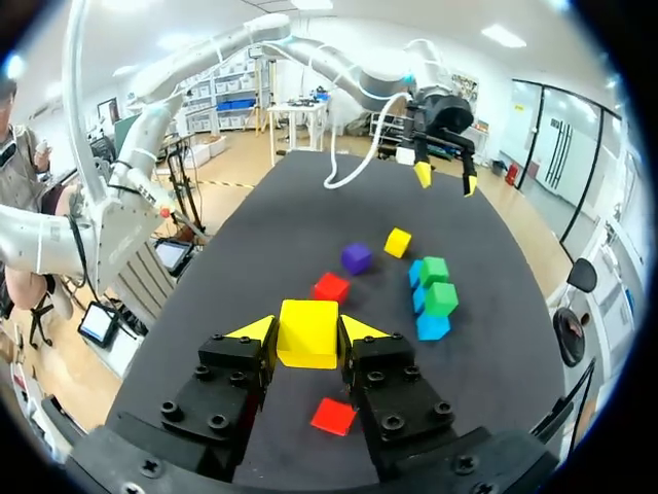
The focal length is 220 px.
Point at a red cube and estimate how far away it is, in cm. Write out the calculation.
Location: (332, 287)
Opposite edges: (315, 285), (348, 290)
Apparent size = √((348 − 315)² + (290 − 285)²) = 33 px
Real size ≈ 4.1 cm
Depth = focal length × real size / apparent size = 220 × 4.1 / 33 = 27.3 cm
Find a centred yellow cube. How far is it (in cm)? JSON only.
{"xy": [398, 241], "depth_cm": 32.1}
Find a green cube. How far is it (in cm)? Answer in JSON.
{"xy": [442, 301], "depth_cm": 20.0}
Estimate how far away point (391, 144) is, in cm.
332.8
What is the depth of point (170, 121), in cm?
47.9
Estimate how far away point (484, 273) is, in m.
0.304
